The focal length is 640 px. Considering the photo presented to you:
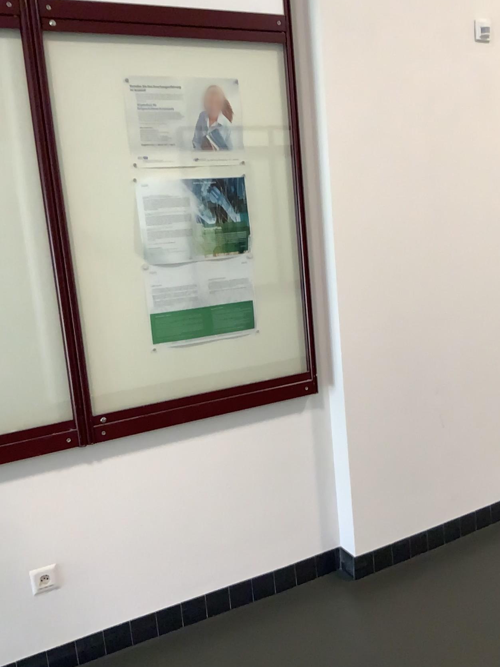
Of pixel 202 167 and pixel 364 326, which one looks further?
pixel 364 326

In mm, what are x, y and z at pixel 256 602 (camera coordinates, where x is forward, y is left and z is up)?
(2536, -25, -1056)

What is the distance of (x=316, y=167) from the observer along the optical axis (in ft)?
8.00

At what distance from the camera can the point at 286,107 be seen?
2.40m

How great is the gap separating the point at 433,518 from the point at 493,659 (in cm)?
78

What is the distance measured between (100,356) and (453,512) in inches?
69.3

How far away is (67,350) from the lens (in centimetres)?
213

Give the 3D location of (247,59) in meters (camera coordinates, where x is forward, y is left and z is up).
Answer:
(2.29, 0.01, 0.98)

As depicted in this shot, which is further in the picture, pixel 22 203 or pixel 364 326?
pixel 364 326

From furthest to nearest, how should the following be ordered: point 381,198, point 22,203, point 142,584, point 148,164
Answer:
point 381,198 → point 142,584 → point 148,164 → point 22,203

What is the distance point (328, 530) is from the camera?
272 cm

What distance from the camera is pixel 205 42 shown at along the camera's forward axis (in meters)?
2.20

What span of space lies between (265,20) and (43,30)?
2.54 feet

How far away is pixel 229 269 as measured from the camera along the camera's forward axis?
7.76ft

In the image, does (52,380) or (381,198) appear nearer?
(52,380)

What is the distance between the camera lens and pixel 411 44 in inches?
98.9

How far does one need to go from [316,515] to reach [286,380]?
617mm

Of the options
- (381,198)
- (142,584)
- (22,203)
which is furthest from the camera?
(381,198)

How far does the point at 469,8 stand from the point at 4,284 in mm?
2140

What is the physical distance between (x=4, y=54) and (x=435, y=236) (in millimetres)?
1749

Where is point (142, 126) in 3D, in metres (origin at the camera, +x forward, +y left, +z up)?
(2.16, 0.36, 0.70)

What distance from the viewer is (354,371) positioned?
255 centimetres

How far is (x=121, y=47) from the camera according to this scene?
6.88ft
